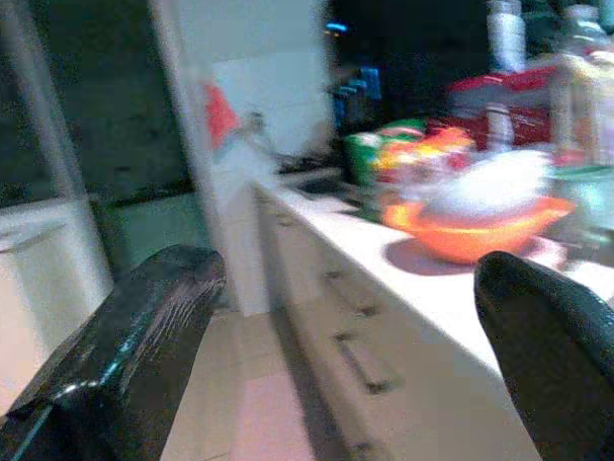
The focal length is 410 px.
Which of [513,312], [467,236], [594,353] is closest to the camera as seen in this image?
[594,353]

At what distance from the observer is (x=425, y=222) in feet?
1.483

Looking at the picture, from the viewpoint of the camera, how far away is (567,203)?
46.0cm

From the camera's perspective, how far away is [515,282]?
0.272 ft

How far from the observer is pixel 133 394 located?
6.1 centimetres

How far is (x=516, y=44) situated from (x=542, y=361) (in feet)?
2.984

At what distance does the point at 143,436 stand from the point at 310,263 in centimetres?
93.1

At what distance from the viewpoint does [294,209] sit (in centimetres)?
103.1

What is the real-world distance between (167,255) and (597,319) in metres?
0.078

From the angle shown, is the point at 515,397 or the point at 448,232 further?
the point at 448,232

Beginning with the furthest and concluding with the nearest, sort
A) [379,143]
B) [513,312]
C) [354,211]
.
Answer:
[354,211] > [379,143] > [513,312]

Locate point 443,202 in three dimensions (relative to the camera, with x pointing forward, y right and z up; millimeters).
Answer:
(429, 143, 30)

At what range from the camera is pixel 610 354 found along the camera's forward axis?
2.34 inches

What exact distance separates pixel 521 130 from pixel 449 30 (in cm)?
27.8

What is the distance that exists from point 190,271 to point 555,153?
2.468 ft

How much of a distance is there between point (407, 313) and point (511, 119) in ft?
1.504

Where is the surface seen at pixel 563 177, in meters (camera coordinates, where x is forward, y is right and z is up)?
(0.473, 0.300, 0.061)

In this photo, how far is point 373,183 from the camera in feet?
2.316

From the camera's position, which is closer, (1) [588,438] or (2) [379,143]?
(1) [588,438]

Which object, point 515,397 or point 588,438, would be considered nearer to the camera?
point 588,438

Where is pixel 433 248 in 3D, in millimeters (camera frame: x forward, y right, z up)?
(468, 145, -21)

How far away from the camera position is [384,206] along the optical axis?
68.0cm

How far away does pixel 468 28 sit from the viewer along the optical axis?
2.727ft
